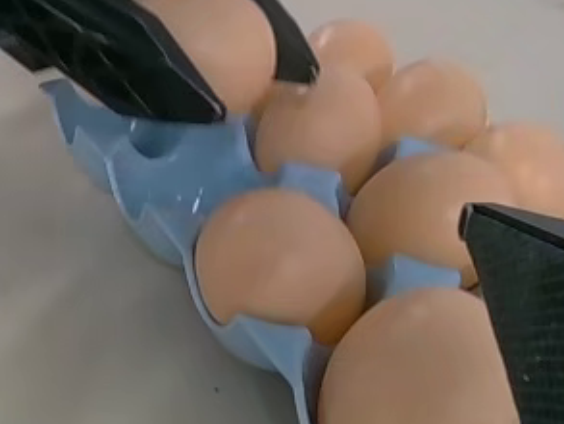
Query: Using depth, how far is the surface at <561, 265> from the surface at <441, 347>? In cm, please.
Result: 9.3cm
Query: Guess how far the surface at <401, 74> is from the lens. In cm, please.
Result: 29.8cm
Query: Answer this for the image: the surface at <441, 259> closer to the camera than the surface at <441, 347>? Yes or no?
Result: no
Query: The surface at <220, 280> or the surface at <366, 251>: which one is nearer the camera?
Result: the surface at <220, 280>
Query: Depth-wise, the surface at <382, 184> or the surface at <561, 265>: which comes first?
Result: the surface at <561, 265>
